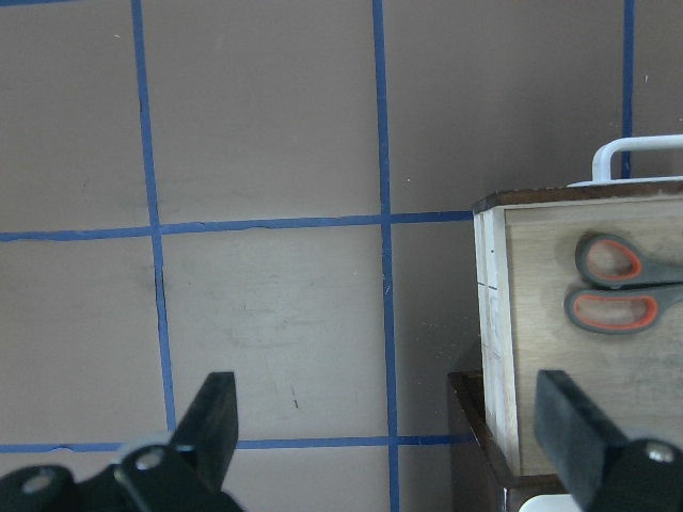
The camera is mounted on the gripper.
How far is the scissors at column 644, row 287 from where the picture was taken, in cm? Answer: 38.3
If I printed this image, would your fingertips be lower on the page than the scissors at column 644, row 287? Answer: yes
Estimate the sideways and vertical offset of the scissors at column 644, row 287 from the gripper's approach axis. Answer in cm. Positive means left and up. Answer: -21.0, -3.3
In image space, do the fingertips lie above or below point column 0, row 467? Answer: above
